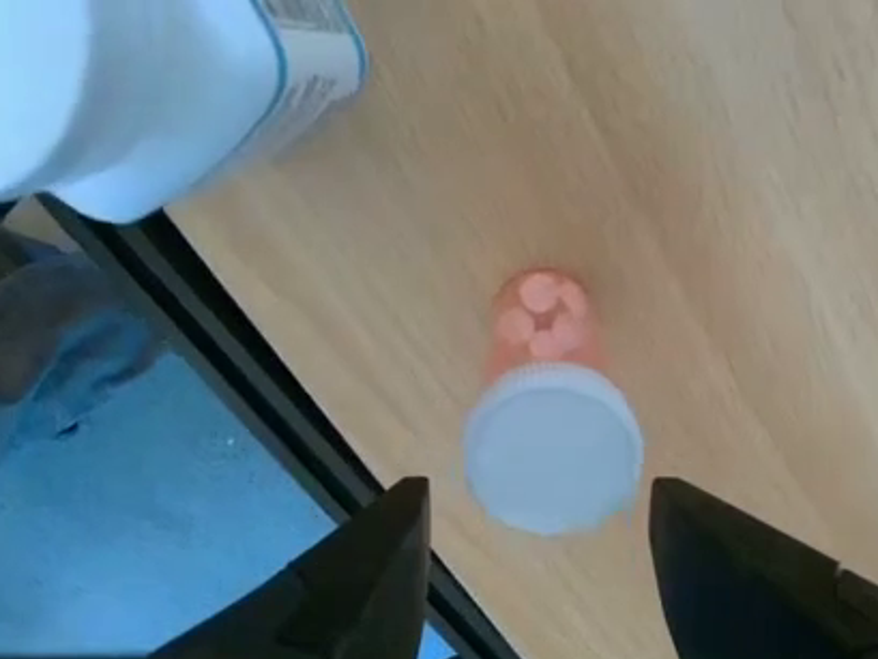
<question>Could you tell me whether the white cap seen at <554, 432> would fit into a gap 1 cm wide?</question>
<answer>no</answer>
